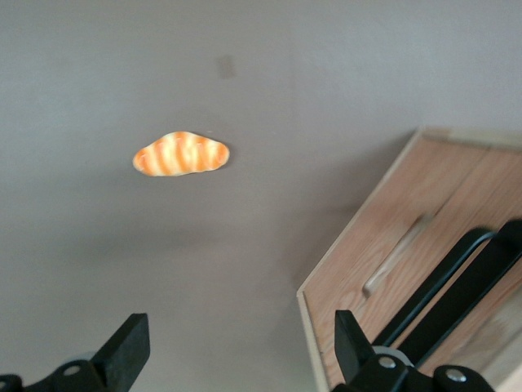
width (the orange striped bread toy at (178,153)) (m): 0.06
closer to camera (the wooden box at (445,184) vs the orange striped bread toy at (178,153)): wooden box
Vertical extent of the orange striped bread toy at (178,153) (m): 0.03
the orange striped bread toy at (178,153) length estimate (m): 0.13
